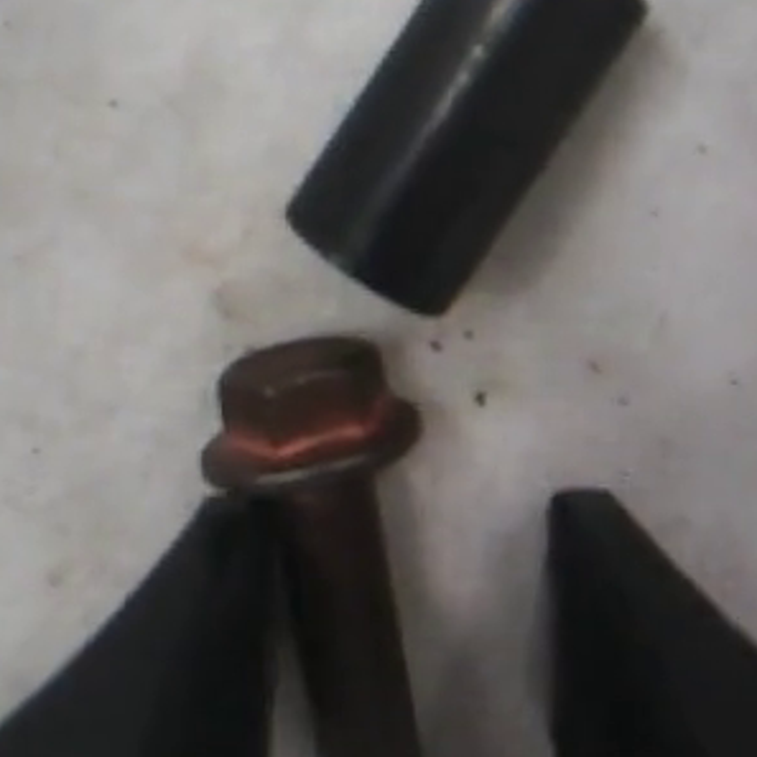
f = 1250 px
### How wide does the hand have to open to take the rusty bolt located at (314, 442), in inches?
0.6 inches

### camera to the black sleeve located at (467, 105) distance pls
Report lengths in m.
0.105 metres

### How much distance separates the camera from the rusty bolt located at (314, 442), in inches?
4.3 inches

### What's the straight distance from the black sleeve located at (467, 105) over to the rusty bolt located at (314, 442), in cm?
3.2 centimetres

